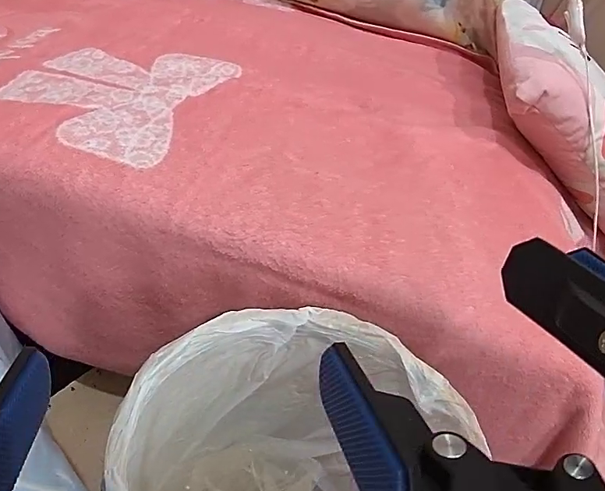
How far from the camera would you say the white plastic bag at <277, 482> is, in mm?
414 mm
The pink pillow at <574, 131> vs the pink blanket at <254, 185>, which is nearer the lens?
The pink blanket
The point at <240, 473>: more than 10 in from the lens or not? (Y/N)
Y
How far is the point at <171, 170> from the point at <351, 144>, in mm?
205 mm
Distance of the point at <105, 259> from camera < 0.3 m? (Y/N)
N
